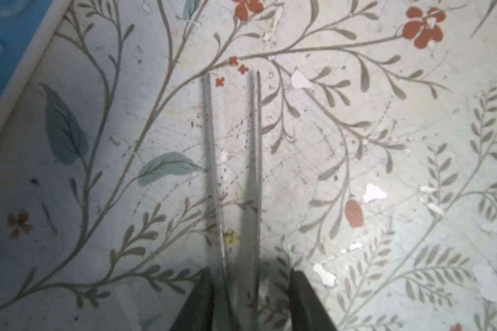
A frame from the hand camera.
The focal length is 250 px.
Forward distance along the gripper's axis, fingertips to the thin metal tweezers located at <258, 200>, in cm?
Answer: Approx. 2 cm
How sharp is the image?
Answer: The image is rather soft and blurry, especially towards the bottom.
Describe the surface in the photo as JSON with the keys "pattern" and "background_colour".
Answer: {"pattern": "leaves and flowers", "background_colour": "off-white"}
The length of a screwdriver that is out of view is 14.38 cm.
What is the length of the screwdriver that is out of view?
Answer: 14.38 cm
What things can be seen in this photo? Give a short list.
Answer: metal tweezers, patterned surface, blue-edged object, dark gripper tips
